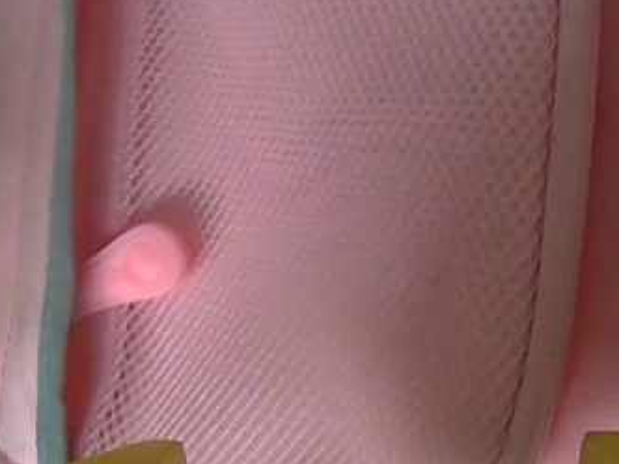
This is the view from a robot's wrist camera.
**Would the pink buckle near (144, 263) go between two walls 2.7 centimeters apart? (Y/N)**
Y

